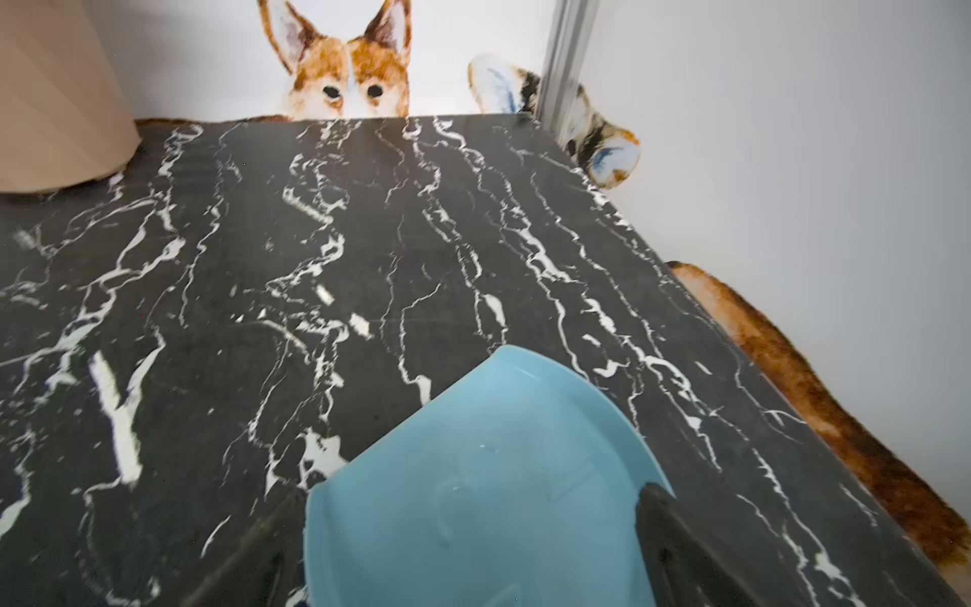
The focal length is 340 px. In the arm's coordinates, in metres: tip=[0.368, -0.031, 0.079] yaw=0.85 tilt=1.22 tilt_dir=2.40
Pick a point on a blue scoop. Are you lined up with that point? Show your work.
Blue scoop: pixel (480, 509)
Spot straight below the gripper: (462, 545)
Gap right in the image ≈ 0.008 m
Gap up in the image ≈ 0.012 m
Image right, in the arm's axes = (cos(yaw), sin(yaw)) = (cos(0.85), sin(0.85)) = (0.660, 0.751)
Image up, in the arm's axes = (-sin(yaw), cos(yaw)) = (-0.751, 0.660)
Move = gap right × image right + gap up × image up = 0.008 × (0.660, 0.751) + 0.012 × (-0.751, 0.660) = (-0.004, 0.014) m
New position = tip + move = (0.368, -0.031) + (-0.004, 0.014) = (0.364, -0.017) m
Length of the move = √((-0.004)² + 0.014²) = 0.015 m
Lined up (within 0.02 m)? 0.015 < 0.02, so yes
